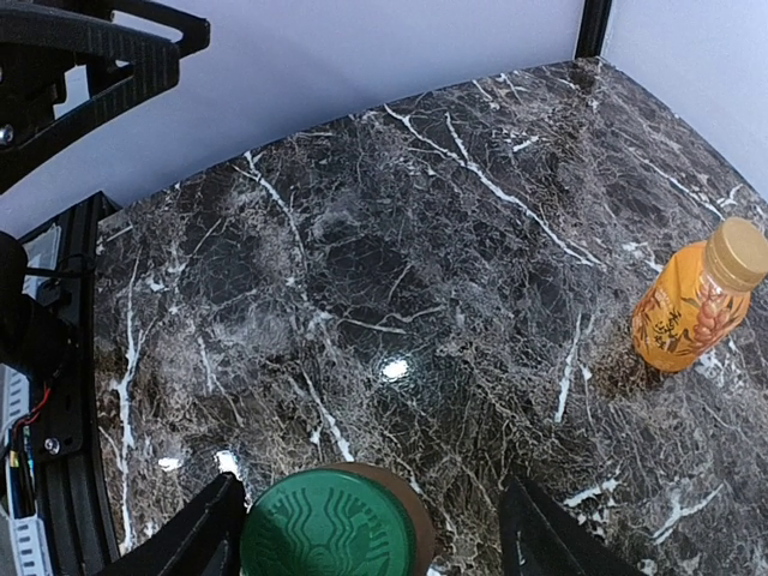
**Does the end effector need a leftward or rightward shift to align with the orange bottle near (697,300)?**
right

**Relative to the hand, does the green cap near (324,522) fall on the left or right?**
left

**Compute the depth of the green cap near (324,522) in camera coordinates. In inches, please.**
about 3.1 inches

**Would the orange bottle near (697,300) remain out ahead of the end effector after it moves 2 inches forward?**
yes

